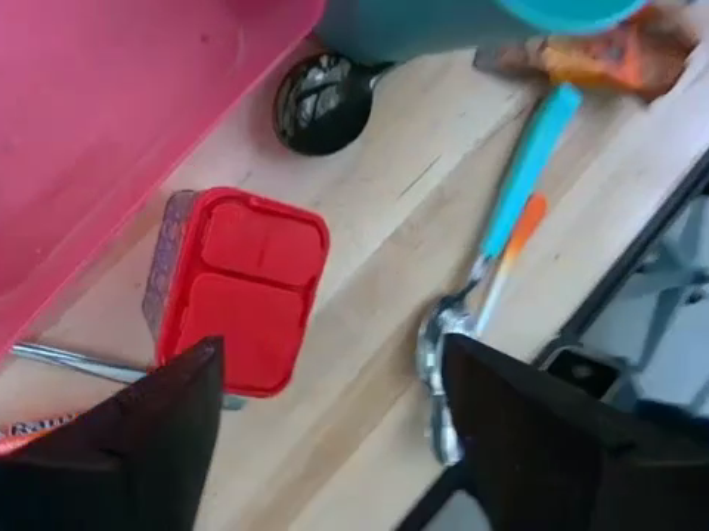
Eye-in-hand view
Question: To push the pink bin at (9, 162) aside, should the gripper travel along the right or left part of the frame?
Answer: Left.

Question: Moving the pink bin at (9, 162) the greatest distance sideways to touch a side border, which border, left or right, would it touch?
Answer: Right.

